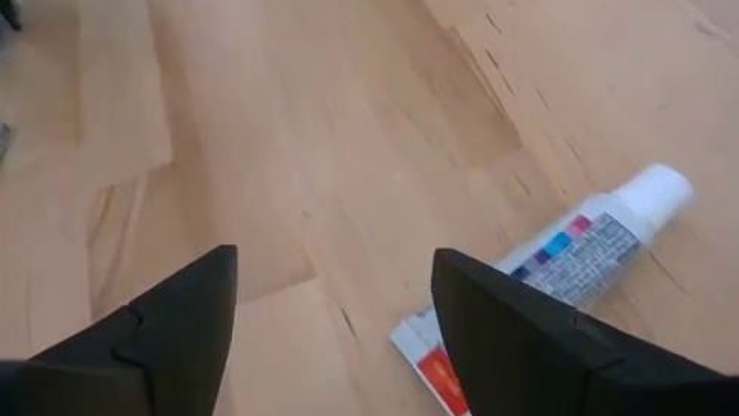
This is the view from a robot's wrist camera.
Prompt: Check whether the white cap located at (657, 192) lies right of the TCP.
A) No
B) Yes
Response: B) Yes

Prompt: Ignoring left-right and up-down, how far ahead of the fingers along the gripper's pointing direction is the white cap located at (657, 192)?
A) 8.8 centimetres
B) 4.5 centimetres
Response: B) 4.5 centimetres

